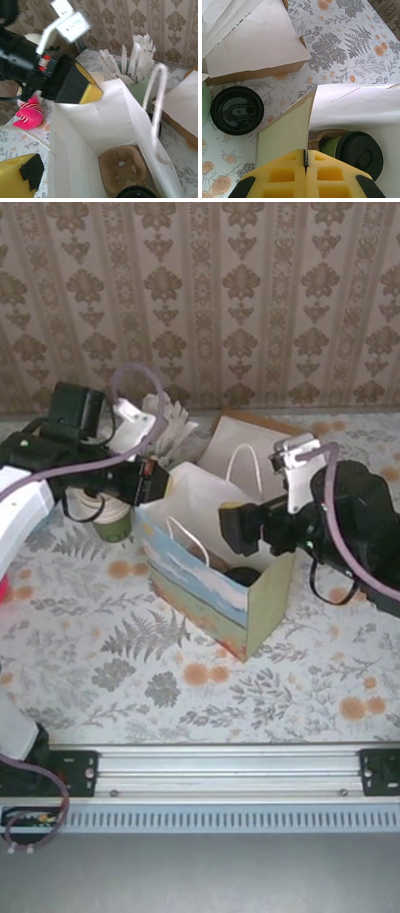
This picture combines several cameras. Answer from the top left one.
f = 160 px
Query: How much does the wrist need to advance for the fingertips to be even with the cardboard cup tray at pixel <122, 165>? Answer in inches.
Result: About 9.0 inches.
